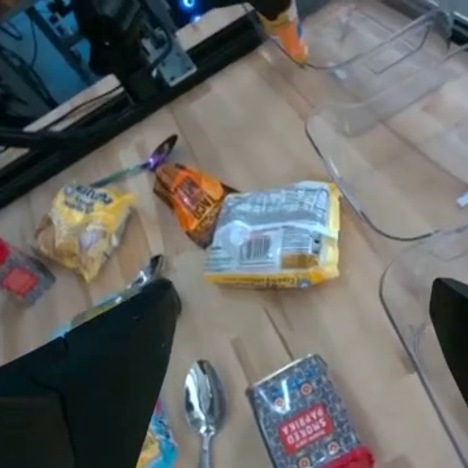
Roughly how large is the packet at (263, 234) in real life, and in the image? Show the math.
Physical span ≈ 12.2 cm
Opposite edges: (215, 234), (337, 234)
Span in pixels = 337 - 215 = 122 px
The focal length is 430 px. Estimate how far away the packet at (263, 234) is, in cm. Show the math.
Distance from the camera = focal length × physical span / span in pixels = 430 × 12.2 / 122 = 43.0 cm
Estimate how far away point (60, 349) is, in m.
0.070
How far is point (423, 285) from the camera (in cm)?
37.1
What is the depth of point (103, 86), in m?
0.745
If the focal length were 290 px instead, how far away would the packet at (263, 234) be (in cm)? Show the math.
Distance from the camera = focal length × physical span / span in pixels = 290 × 12.2 / 122 = 29.0 cm
